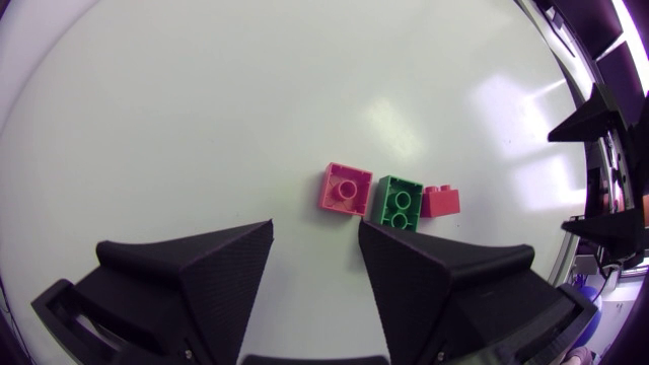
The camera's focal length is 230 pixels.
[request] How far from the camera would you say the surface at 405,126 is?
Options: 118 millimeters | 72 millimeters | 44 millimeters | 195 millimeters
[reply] 195 millimeters
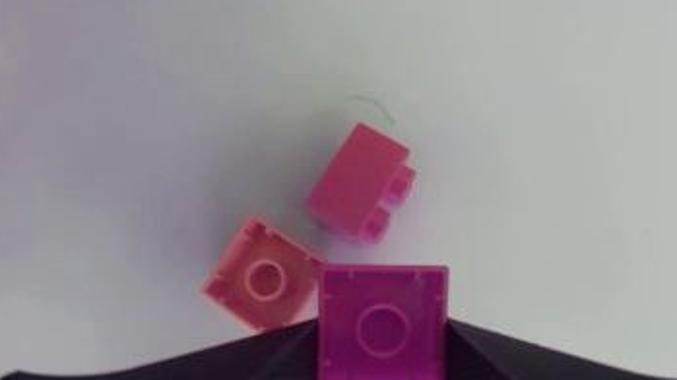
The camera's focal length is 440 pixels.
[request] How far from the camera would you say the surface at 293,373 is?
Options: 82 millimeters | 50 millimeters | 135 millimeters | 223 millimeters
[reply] 82 millimeters
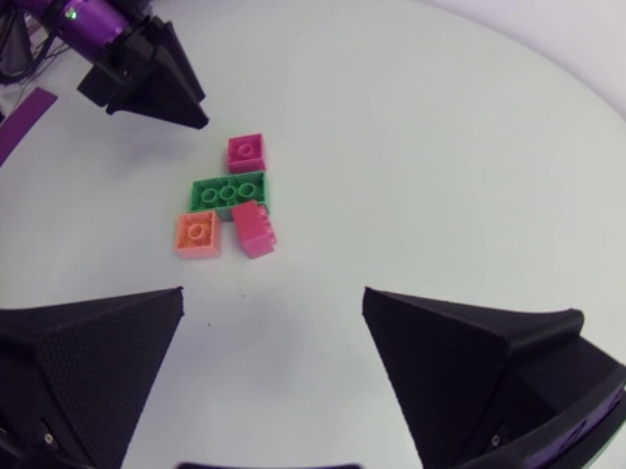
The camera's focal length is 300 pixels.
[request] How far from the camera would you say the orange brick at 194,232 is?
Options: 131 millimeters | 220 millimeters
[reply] 220 millimeters
